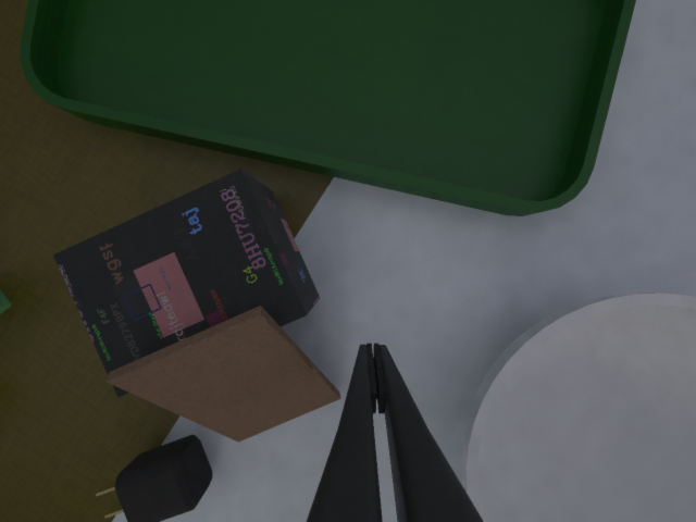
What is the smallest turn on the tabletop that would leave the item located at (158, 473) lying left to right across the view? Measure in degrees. 21 degrees.
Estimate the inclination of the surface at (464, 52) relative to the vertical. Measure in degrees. 90 degrees.
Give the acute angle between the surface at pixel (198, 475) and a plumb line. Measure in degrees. 0 degrees.
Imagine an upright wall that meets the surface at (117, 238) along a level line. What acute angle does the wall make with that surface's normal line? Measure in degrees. 0 degrees.
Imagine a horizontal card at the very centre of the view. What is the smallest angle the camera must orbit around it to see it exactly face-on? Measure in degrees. 2 degrees.
